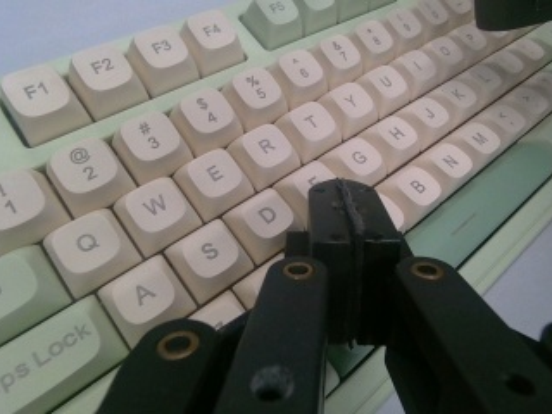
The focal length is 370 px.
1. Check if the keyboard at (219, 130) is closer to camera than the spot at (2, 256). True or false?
False.
